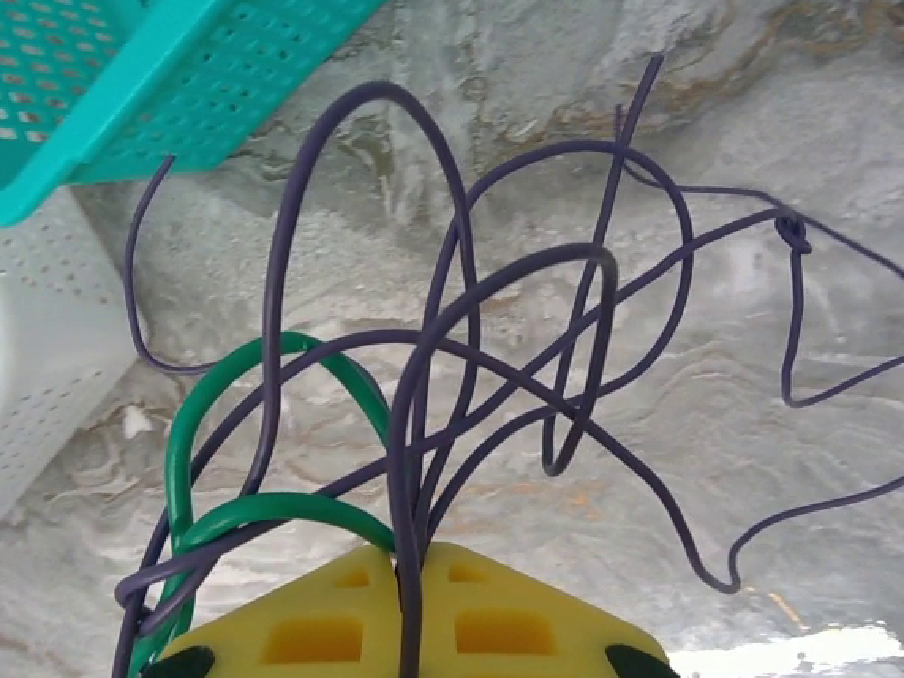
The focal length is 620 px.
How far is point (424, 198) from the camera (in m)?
0.26
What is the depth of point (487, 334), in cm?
24.4
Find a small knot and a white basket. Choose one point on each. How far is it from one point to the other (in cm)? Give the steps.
Small knot: at (789, 225), depth ≈ 19.6 cm
White basket: at (10, 331), depth ≈ 21.9 cm
Gap in the image plane ≈ 26.6 cm
Depth gap = 21.9 - 19.6 = 2.3 cm
Straight-line distance = √(gap in the image plane² + depth gap²) = √(26.6² + 2.3²) = 26.7 cm
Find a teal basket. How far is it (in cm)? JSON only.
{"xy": [56, 75], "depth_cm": 27.8}
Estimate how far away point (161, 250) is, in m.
0.33
